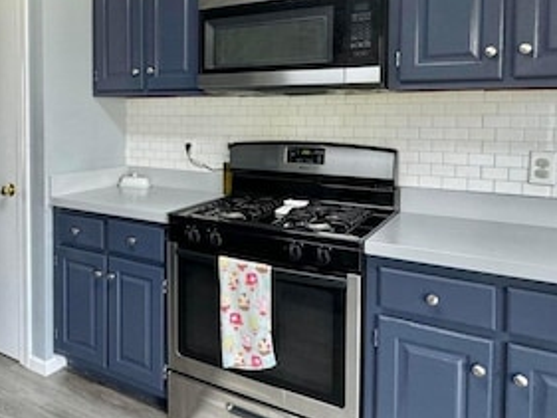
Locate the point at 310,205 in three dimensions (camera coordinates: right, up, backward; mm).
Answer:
(115, 32, -2525)

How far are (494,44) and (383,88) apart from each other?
1.25ft

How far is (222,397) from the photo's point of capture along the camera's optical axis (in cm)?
230

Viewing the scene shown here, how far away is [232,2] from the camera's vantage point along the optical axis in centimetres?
220

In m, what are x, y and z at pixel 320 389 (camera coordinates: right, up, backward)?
(0.12, -0.63, -2.13)

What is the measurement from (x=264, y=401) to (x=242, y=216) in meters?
0.70

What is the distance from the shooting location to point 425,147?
246 cm

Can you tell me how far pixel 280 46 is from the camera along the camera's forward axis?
7.17 feet

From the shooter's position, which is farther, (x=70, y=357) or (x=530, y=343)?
(x=70, y=357)

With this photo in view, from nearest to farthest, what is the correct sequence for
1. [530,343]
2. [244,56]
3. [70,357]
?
1. [530,343]
2. [244,56]
3. [70,357]

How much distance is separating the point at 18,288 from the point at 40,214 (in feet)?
1.44

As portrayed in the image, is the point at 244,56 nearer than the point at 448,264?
No

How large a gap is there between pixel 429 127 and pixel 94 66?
1677 mm

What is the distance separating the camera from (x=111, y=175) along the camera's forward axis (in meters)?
2.94

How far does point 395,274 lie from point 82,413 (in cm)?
151

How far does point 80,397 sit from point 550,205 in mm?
2142

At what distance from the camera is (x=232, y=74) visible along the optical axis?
2287mm

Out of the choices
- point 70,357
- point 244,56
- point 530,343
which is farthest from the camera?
point 70,357

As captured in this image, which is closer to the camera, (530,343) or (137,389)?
(530,343)

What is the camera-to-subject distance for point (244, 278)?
2126 millimetres

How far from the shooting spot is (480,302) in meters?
1.88

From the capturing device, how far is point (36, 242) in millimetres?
2602

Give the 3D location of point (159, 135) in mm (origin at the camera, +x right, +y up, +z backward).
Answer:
(-687, 422, -2979)
